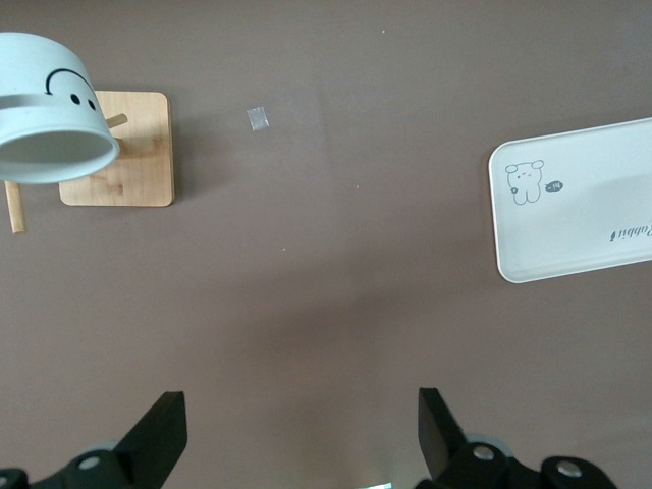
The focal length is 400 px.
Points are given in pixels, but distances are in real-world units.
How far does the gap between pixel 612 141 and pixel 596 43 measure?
144 millimetres

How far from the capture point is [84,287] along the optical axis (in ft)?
1.976

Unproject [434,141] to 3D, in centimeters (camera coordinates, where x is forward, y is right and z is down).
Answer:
(58.6, 15.6, -16.0)

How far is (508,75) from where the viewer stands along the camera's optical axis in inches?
22.58

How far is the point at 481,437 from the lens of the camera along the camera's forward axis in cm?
62.5

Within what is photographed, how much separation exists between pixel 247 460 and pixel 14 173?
0.550 meters

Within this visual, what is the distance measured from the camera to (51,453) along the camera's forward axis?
25.47 inches

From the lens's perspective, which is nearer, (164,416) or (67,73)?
(164,416)

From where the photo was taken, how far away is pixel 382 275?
2.025 feet

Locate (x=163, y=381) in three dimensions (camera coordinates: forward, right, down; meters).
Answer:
(0.633, -0.267, 0.214)

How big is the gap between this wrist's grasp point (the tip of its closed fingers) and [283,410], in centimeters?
53.0

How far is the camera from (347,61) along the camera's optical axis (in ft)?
1.842

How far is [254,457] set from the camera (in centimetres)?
66.3

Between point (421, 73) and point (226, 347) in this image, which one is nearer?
point (421, 73)

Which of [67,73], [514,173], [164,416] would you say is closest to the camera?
[164,416]

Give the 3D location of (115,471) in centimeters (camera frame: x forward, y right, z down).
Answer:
(10.0, -5.5, 5.7)

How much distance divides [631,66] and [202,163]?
2.125 ft

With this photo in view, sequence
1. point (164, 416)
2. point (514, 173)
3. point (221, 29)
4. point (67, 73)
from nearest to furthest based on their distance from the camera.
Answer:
point (164, 416)
point (67, 73)
point (221, 29)
point (514, 173)

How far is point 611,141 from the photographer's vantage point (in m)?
0.593

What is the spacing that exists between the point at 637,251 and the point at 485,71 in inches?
14.81

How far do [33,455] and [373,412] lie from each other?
0.565m

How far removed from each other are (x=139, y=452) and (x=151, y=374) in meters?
0.582

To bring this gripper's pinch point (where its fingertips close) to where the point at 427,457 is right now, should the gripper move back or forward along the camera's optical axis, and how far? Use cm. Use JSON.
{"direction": "back", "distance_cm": 3.0}

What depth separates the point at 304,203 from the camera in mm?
593

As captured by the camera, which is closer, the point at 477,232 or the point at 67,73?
the point at 67,73

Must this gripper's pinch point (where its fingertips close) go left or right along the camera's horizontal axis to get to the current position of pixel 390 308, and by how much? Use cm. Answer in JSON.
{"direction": "right", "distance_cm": 10.8}

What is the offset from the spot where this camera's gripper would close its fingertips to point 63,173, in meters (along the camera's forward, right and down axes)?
(0.199, -0.236, -0.132)
